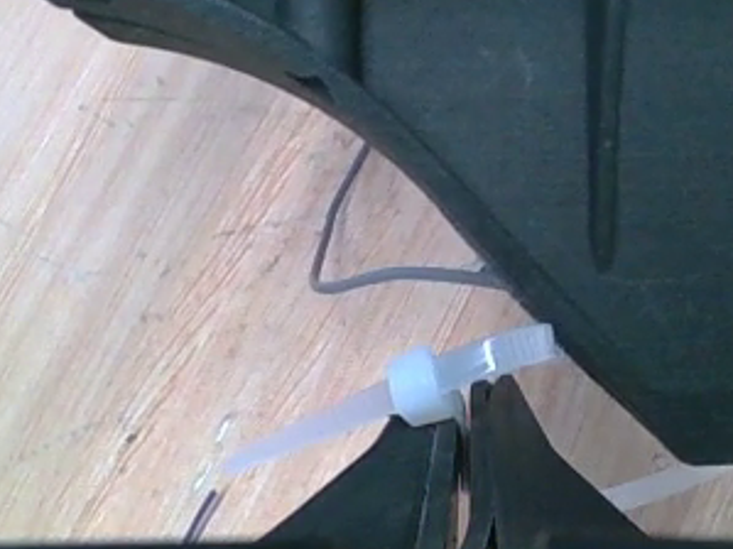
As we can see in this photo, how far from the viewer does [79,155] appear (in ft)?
1.355

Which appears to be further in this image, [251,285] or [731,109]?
[251,285]

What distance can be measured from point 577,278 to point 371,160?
185 mm

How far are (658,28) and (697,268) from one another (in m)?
0.032

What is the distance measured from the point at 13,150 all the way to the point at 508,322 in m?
0.288

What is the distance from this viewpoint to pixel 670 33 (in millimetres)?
123

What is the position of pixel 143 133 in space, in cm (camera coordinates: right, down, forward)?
(-8.7, -5.6, 39.1)

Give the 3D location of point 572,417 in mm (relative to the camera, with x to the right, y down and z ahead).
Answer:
(50, 35, 227)

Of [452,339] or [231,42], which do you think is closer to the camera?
[231,42]

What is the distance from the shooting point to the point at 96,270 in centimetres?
37.3

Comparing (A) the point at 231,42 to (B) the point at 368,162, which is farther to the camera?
(B) the point at 368,162

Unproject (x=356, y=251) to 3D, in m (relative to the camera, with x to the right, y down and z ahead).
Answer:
(-0.002, -0.007, 0.294)

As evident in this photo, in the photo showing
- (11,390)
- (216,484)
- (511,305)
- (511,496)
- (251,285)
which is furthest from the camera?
(11,390)

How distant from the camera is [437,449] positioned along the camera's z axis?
0.349ft

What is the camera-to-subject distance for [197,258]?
0.339 metres

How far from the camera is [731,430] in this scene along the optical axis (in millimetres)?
127

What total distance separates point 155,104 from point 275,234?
107mm

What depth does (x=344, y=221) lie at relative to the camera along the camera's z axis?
302 millimetres

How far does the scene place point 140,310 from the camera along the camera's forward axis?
1.137 ft

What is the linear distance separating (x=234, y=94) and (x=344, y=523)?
29.6 cm

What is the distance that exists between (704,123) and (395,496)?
0.223ft

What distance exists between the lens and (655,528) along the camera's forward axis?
205mm

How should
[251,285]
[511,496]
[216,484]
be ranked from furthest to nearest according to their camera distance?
[251,285], [216,484], [511,496]
